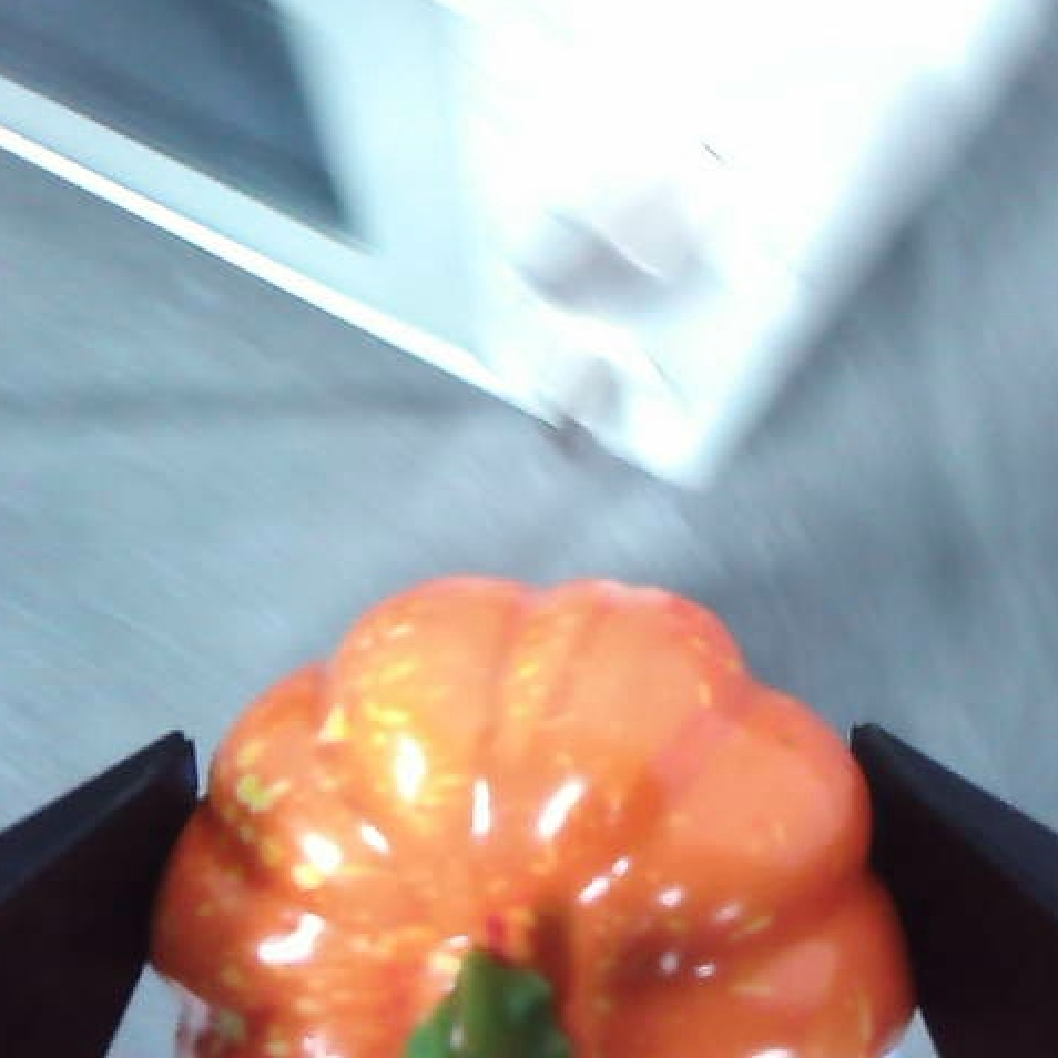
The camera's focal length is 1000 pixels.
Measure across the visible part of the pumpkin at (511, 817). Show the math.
Actual size ≈ 6.6 cm
Opposite edges: (194, 817), (868, 817)
Size in the image = 868 − 194 = 674 px
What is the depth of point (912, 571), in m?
0.284
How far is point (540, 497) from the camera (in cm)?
29.0
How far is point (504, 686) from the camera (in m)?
0.092
